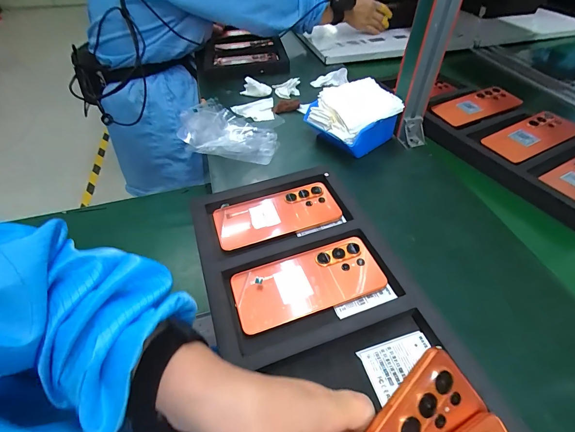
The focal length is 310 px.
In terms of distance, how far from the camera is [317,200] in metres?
0.446

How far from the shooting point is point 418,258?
0.382 m

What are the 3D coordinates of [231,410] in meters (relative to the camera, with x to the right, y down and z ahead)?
(-0.031, 0.110, 0.173)

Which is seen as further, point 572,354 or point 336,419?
point 572,354

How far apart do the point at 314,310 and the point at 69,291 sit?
22.1cm

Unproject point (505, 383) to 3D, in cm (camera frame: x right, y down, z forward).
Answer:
(20.5, 15.7, 28.8)

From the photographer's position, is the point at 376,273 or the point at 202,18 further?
the point at 202,18

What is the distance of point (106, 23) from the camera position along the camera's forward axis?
2.569 ft

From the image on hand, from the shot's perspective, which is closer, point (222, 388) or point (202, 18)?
point (222, 388)

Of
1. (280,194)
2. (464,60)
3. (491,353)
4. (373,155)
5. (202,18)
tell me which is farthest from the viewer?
(464,60)

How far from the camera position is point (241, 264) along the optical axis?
1.200ft

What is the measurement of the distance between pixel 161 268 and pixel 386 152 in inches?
17.85

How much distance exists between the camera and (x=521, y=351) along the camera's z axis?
0.310 meters

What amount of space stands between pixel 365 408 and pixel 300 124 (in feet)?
1.690

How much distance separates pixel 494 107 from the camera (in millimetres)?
630

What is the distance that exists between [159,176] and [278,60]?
528 mm

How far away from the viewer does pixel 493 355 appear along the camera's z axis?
305 mm

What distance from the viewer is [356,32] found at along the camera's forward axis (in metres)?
0.985

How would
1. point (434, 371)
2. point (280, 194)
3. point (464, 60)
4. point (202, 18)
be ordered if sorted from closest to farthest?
point (434, 371) < point (280, 194) < point (202, 18) < point (464, 60)

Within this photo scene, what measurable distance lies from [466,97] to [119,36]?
0.842 metres

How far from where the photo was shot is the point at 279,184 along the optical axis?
1.507ft

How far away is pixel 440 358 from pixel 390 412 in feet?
0.172

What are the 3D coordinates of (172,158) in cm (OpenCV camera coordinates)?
(-35.6, -17.7, 95.4)
